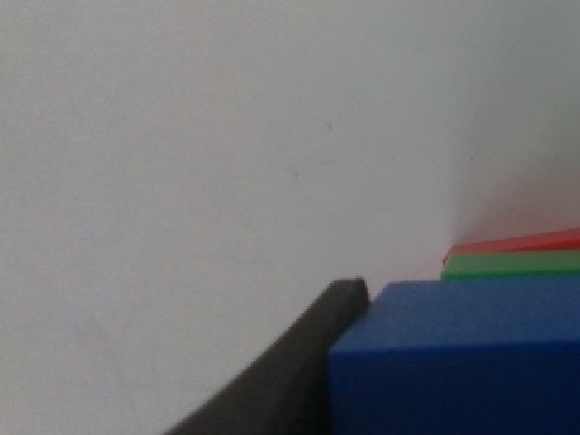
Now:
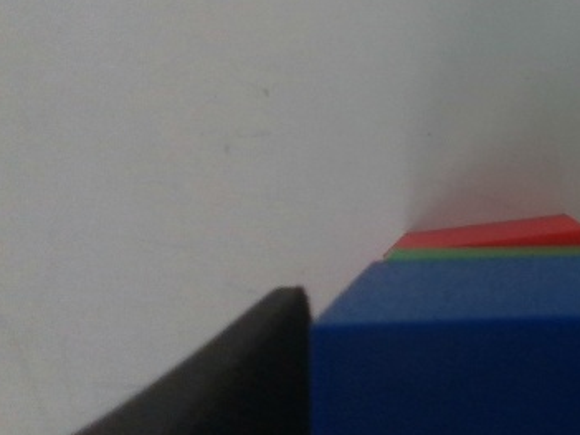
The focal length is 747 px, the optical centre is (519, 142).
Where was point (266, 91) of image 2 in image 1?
[330, 124]
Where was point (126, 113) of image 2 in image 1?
[208, 146]
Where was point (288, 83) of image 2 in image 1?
[348, 116]
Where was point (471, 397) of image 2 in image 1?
moved
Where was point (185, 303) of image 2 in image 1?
[261, 313]
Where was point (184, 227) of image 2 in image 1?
[259, 245]
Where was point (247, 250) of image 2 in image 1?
[314, 264]
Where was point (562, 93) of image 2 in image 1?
out of view
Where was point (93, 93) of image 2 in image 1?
[179, 129]
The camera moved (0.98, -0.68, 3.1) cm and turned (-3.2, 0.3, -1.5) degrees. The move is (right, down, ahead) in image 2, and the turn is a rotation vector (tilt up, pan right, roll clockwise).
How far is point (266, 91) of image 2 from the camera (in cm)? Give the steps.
In image 1: (330, 124)
Lens distortion: small
Corrected for the turn = (330, 124) rotated by (3.2, -0.3, 1.5) degrees = (326, 77)
Disparity in x = 326 − 266 = 60 px
Pixels from centre = 326 − 519 = -193 px
Depth = (focal length × move right − pixels from centre × move ahead) ÷ disparity = (747 × 0.98 − (-193) × 3.1) ÷ 60 = (732.06 − (-598.3)) ÷ 60 = 1330.36 ÷ 60 = 22.2 cm
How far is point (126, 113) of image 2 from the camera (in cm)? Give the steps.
In image 1: (208, 146)
Lens distortion: small
Corrected for the turn = (208, 146) rotated by (3.2, -0.3, 1.5) degrees = (203, 96)
Disparity in x = 203 − 126 = 77 px
Pixels from centre = 203 − 519 = -316 px
Depth = (focal length × move right − pixels from centre × move ahead) ÷ disparity = (747 × 0.98 − (-316) × 3.1) ÷ 77 = (732.06 − (-979.6)) ÷ 77 = 1711.66 ÷ 77 = 22.2 cm
